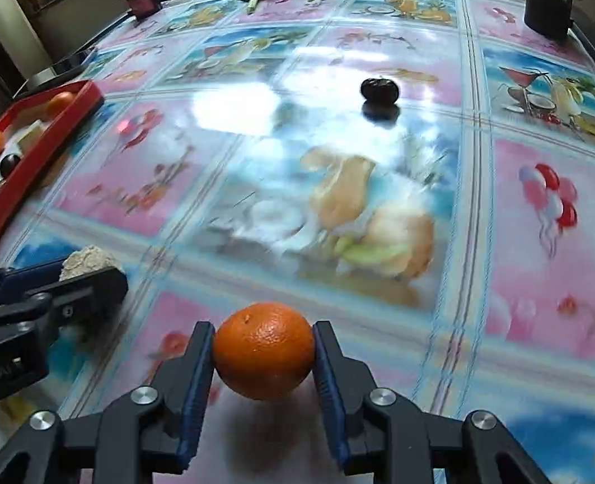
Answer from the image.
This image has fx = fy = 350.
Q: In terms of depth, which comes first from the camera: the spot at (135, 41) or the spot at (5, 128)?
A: the spot at (5, 128)
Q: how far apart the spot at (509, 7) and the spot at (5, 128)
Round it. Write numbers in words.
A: sixty-nine centimetres
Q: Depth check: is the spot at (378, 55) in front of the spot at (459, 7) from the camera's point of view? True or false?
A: true
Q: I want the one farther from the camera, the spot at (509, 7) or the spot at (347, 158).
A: the spot at (509, 7)
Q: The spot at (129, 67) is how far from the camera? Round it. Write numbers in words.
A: thirty-four centimetres
